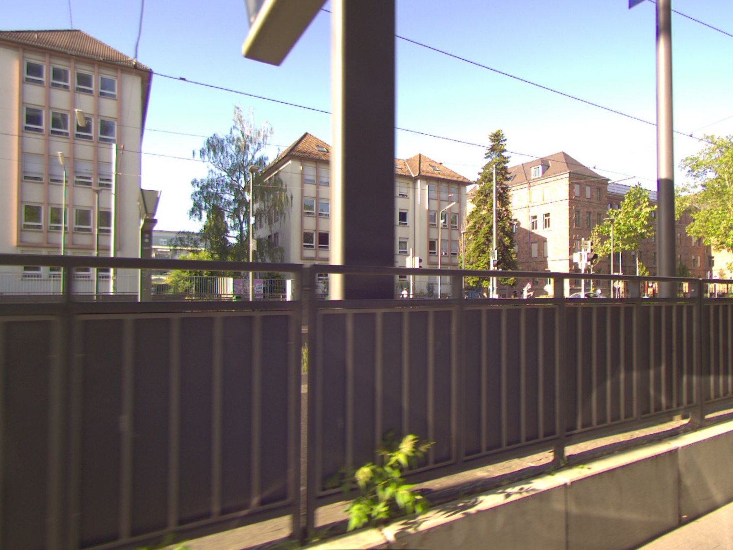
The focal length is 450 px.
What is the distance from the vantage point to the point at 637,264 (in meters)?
66.0

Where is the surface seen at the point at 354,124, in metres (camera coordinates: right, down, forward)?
(-0.05, -0.63, 1.98)

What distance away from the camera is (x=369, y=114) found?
1.99m

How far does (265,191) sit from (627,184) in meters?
29.5

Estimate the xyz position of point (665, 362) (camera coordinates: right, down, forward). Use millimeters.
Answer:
(1910, 534, 2811)

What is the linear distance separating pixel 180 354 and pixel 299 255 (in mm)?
36942

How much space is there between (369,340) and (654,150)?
27.8ft

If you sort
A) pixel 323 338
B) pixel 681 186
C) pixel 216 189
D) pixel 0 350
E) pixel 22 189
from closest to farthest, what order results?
pixel 0 350 < pixel 323 338 < pixel 22 189 < pixel 216 189 < pixel 681 186

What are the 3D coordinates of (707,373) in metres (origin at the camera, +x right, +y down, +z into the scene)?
(2.41, 0.67, 3.10)

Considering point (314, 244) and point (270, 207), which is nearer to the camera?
point (270, 207)

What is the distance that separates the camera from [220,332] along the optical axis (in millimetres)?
10415

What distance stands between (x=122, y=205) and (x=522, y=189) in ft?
170

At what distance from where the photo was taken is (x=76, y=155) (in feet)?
110

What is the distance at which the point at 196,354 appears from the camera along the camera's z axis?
9.00 m

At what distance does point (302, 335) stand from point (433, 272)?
9683mm

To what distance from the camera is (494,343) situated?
2.13 meters

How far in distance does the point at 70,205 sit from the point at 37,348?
29.1m

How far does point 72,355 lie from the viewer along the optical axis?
9.05 metres

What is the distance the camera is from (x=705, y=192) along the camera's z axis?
175ft

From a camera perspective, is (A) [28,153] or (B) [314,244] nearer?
(A) [28,153]

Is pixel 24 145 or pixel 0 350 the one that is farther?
pixel 24 145

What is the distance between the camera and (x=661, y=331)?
285cm

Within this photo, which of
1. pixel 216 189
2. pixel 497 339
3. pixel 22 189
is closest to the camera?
pixel 497 339
